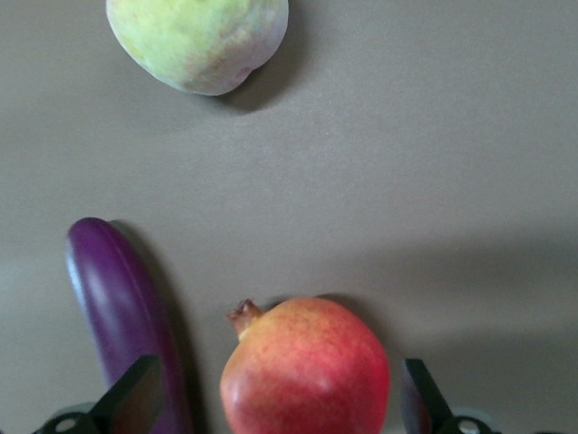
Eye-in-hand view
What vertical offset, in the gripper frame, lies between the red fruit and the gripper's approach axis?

down: 0.5 centimeters

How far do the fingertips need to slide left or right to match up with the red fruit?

right: 0.8 centimeters

